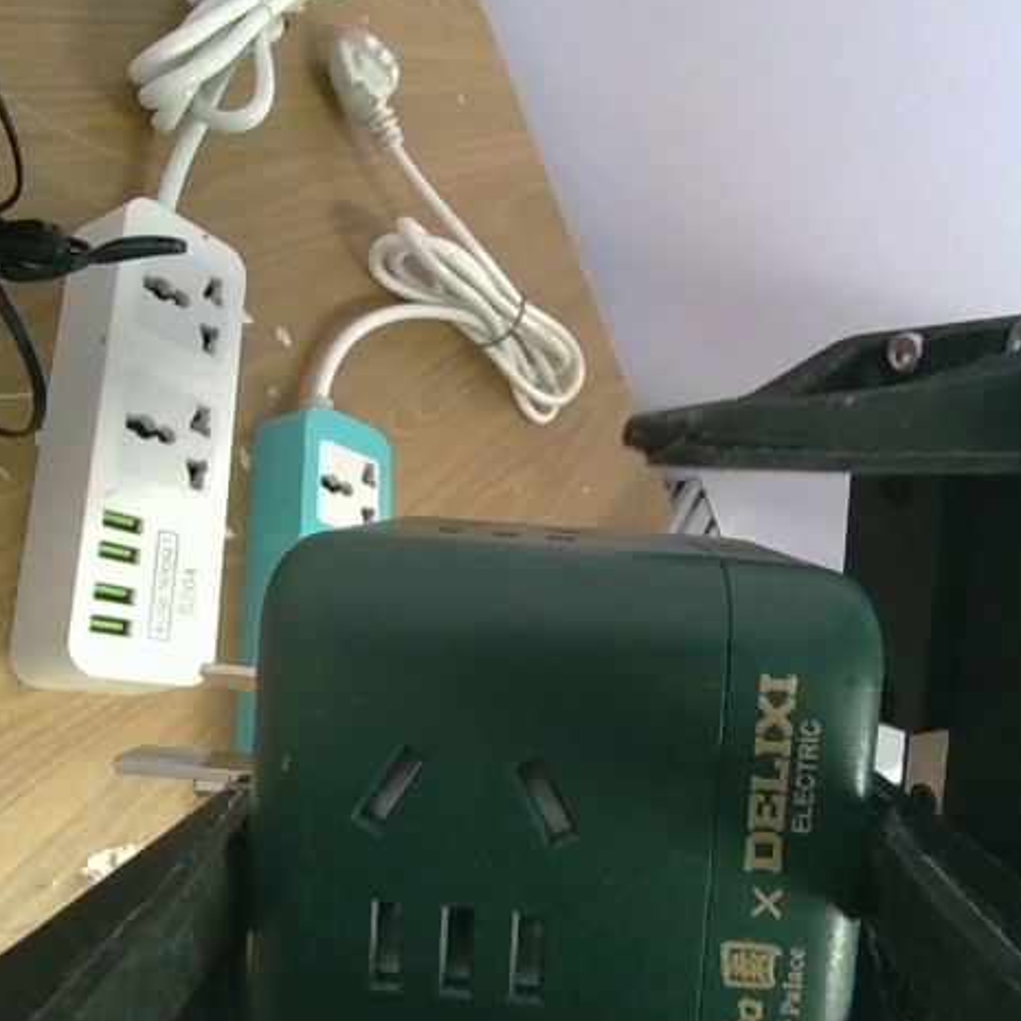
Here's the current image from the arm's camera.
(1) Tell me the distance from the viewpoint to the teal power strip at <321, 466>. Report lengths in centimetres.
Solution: 33.0 centimetres
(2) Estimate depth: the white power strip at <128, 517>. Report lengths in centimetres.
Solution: 25.8 centimetres
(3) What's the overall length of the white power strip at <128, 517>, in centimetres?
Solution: 15.9 centimetres
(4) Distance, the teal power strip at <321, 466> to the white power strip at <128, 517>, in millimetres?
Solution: 85 millimetres
